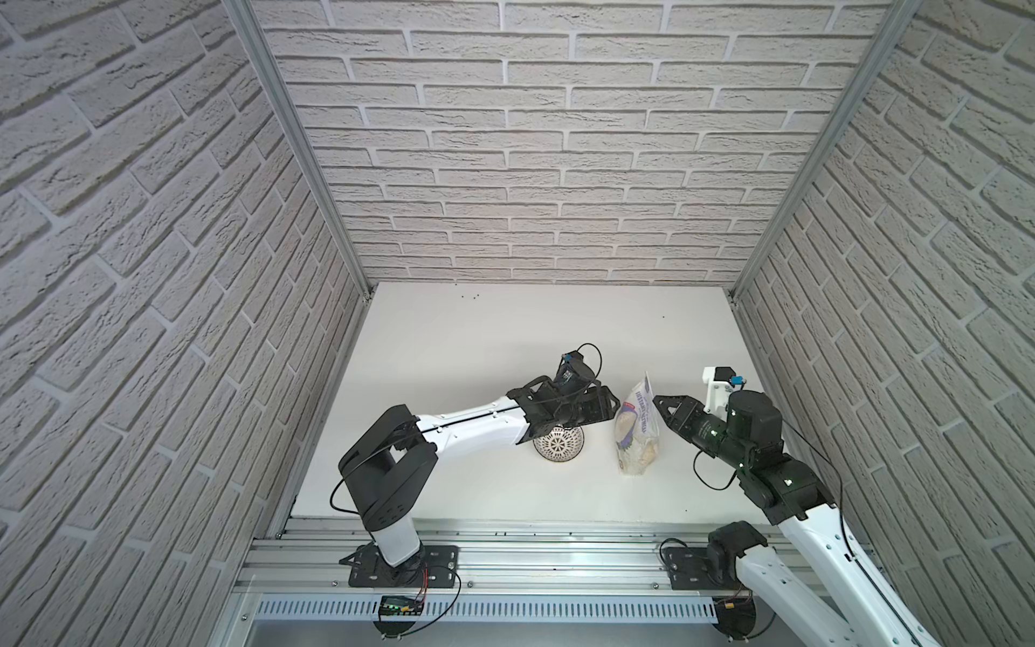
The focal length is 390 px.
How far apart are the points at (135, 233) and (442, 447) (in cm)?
50.8
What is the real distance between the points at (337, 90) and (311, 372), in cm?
64.7
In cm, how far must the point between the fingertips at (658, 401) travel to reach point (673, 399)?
5.1
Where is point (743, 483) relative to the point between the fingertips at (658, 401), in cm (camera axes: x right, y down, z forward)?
5.9, 8.0, -19.6
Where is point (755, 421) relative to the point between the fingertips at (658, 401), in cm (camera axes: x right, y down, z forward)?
6.6, -1.2, -21.3
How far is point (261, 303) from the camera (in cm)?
78.6
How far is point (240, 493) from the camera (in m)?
0.74
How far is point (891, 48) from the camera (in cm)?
73.6
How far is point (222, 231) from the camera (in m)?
0.68
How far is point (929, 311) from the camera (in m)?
0.66
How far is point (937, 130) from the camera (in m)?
0.65
